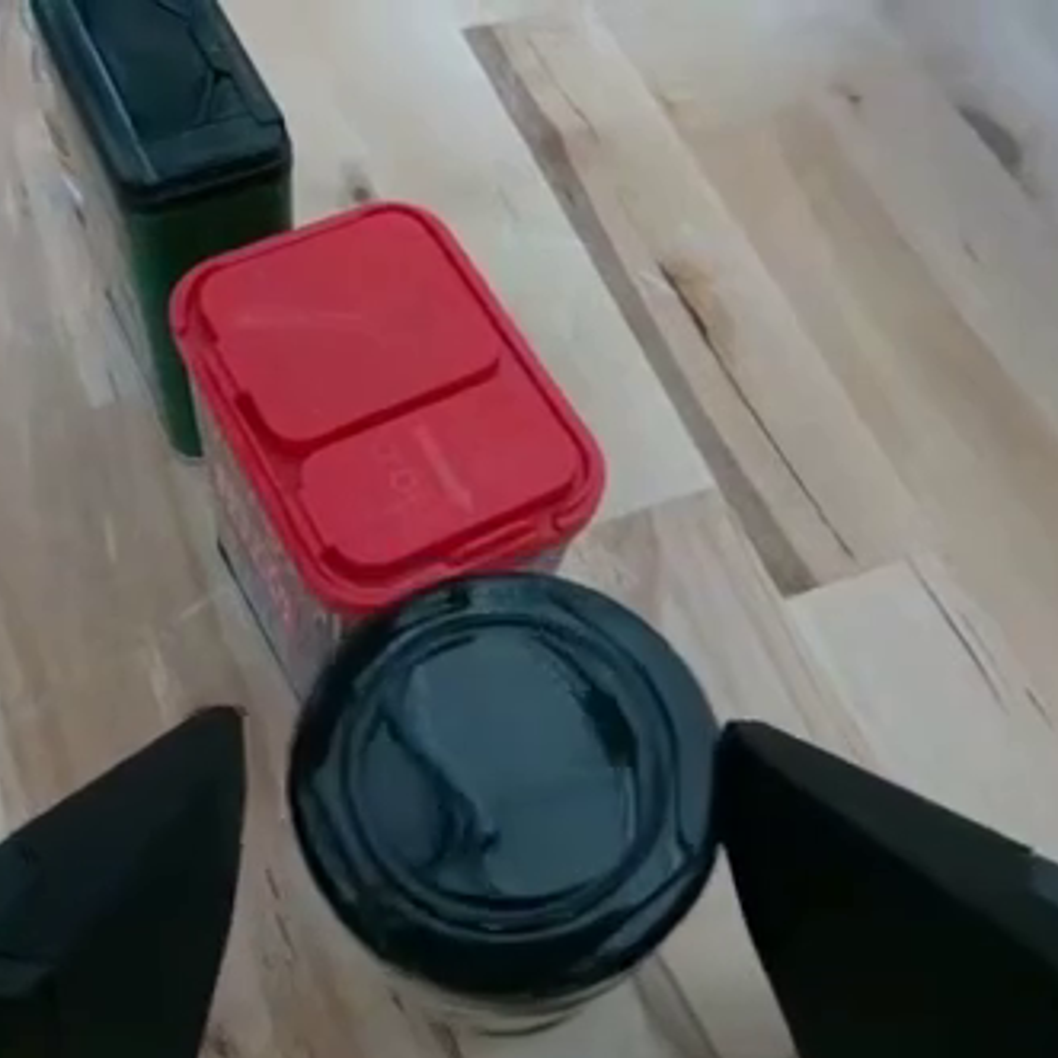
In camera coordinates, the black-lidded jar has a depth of 4.1 inches.
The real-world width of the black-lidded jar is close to 1.7 inches.
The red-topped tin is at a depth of 5.8 inches.
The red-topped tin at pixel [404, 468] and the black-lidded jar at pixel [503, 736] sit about 2.1 inches from each other.
